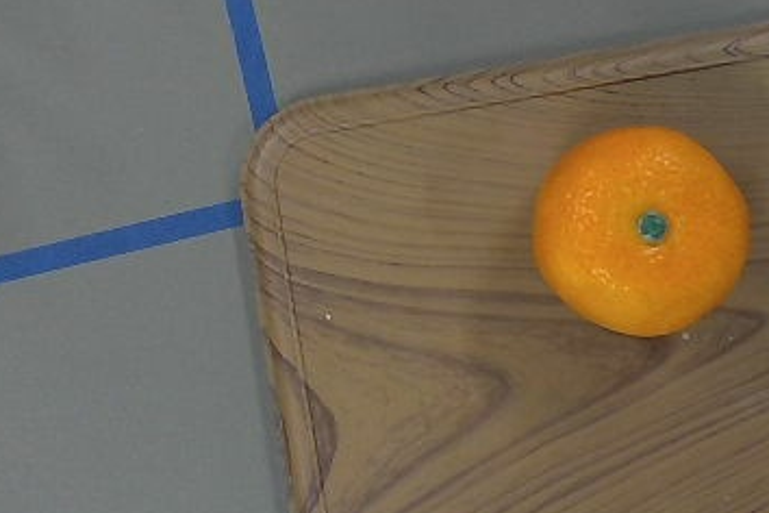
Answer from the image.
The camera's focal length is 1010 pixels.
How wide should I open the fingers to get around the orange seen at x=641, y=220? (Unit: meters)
0.068

